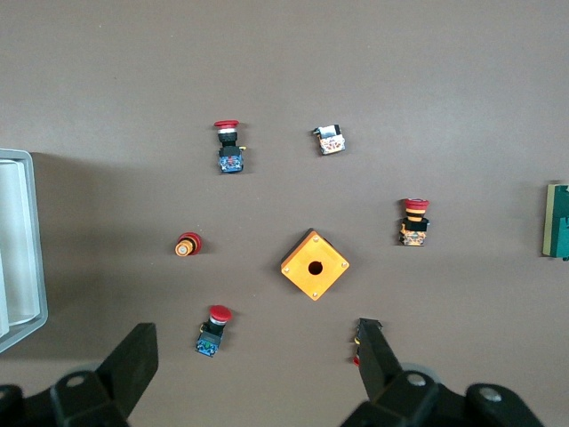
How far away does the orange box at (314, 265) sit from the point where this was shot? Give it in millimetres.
I'd say 525 mm.
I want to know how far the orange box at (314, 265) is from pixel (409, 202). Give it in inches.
roughly 7.2 in
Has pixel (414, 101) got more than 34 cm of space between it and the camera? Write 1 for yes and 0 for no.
1
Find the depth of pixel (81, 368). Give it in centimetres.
Maybe 59.0 cm.
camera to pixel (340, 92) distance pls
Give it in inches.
21.3 in, roughly.
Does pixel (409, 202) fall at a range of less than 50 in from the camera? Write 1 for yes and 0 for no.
1
